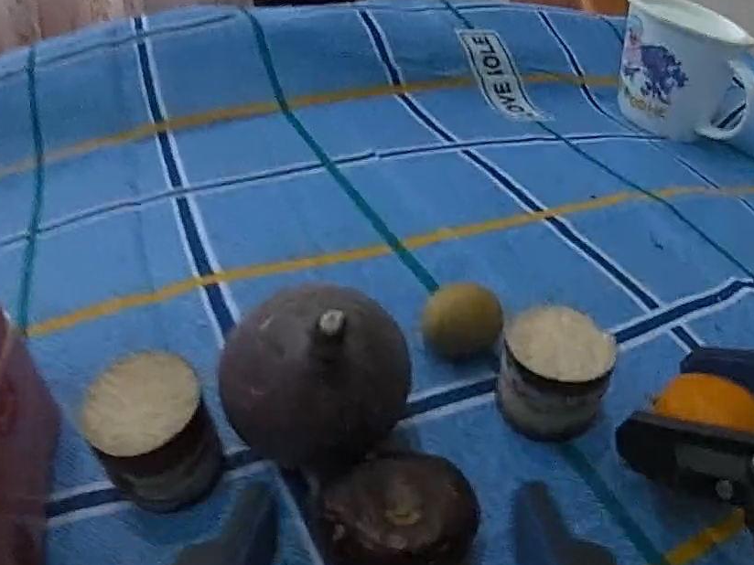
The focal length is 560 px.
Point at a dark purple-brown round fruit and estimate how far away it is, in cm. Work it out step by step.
Pixel: (399, 519)
Edges: (317, 513), (476, 533)
Size in the image = sqrt((476 - 317)**2 + (533 - 513)**2) = 160 px
Physical size ~ 3.7 cm
Depth = focal length * physical size / size in the image = 560 * 3.7 / 160 = 12.9 cm
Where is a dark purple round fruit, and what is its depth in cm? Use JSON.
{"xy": [317, 367], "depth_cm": 12.4}
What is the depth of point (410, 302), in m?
0.204
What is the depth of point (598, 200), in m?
0.264
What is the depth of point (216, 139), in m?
0.292
